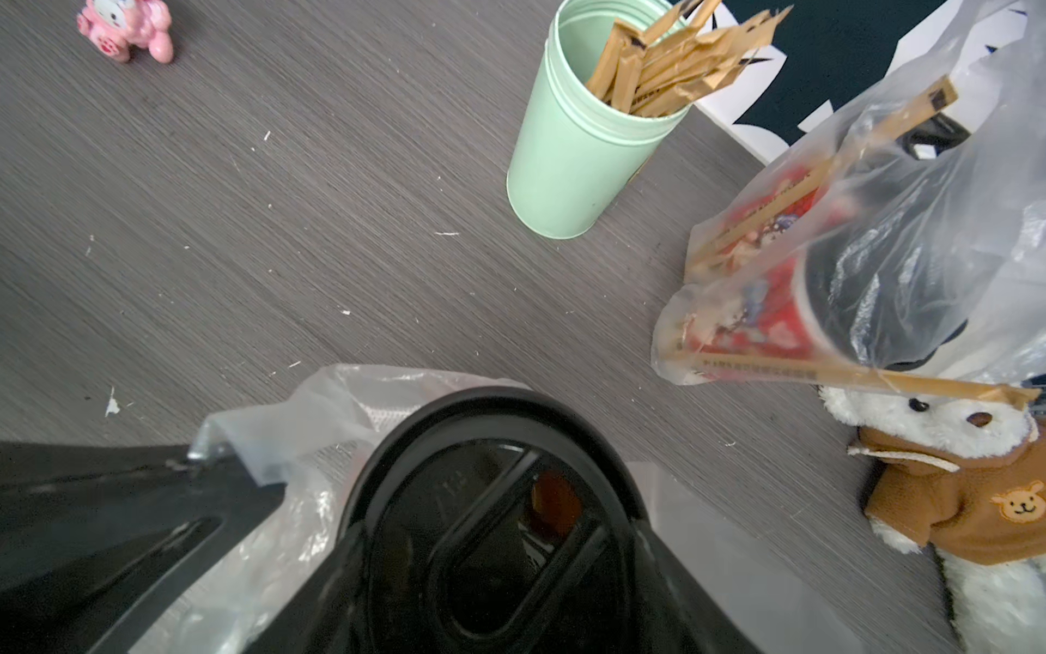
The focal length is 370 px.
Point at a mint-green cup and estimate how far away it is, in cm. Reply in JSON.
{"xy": [583, 146], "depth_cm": 25.6}
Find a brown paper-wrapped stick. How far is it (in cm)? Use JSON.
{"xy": [622, 32], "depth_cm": 18.3}
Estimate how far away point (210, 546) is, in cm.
9.7
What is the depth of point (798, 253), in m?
0.22
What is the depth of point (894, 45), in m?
0.35
